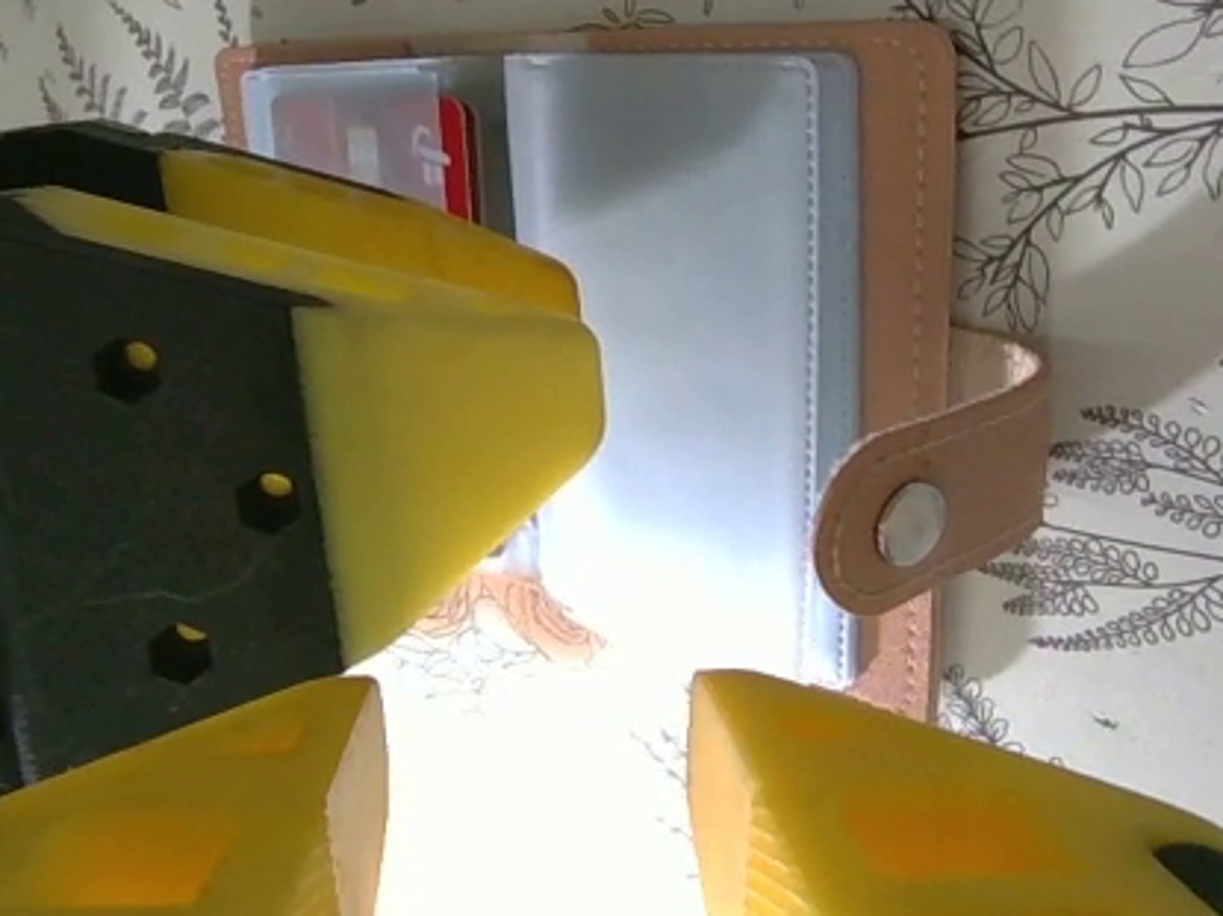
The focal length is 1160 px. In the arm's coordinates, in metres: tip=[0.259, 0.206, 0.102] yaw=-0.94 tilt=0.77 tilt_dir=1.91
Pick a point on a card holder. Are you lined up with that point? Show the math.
Card holder: pixel (938, 490)
Where the gripper would land if lowered vertically: (788, 559)
Offset right in the image ≈ 0.009 m
Offset up in the image ≈ 0.005 m
Image right, in the arm's axes = (cos(yaw), sin(yaw)) = (cos(-0.94), sin(-0.94)) = (0.590, -0.808)
Image up, in the arm's axes = (-sin(yaw), cos(yaw)) = (0.808, 0.590)
Move = offset right × image right + offset up × image up = 0.009 × (0.590, -0.808) + 0.005 × (0.808, 0.590) = (0.009, -0.004) m
Target = tip + move = (0.259, 0.206) + (0.009, -0.004) = (0.268, 0.202) m
Distance to move = √(0.009² + (-0.004)²) = 0.010 m
Lined up (within 0.02 m)? 0.010 < 0.02, so yes
